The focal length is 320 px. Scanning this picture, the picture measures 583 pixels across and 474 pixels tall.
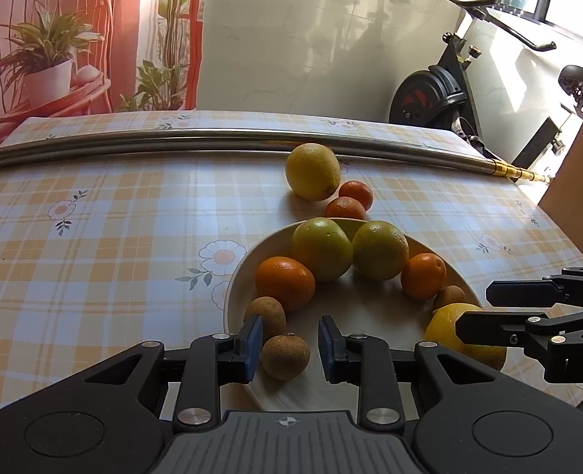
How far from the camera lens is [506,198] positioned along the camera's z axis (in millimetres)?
447

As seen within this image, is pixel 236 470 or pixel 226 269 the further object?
pixel 226 269

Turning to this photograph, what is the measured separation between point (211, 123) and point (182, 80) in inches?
29.85

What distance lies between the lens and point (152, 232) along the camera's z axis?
0.845 ft

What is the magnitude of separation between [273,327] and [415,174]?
1.116 feet

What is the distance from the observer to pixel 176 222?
0.273 meters

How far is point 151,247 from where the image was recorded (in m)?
0.245

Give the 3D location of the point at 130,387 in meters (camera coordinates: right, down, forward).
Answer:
(-0.039, 0.036, 0.064)

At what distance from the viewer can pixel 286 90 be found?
1.410 meters

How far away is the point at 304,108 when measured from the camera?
1498 mm

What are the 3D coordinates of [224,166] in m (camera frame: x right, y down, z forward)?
(-0.076, -0.081, 0.354)

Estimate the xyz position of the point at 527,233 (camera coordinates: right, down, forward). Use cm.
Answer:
(34.7, -0.8, 37.8)

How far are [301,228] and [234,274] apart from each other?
0.060m

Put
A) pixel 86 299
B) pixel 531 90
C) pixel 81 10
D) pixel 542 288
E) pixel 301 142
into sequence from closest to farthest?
pixel 542 288
pixel 86 299
pixel 301 142
pixel 81 10
pixel 531 90

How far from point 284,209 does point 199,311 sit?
14.0cm

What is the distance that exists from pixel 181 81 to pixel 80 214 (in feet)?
3.162

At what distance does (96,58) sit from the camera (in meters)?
0.605

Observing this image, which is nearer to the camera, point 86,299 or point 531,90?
point 86,299

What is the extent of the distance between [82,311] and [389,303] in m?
0.232

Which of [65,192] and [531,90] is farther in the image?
[531,90]

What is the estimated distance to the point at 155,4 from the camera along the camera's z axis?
0.705 metres

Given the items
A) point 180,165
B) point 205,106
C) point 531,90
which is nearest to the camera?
point 180,165

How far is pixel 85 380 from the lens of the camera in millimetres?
63
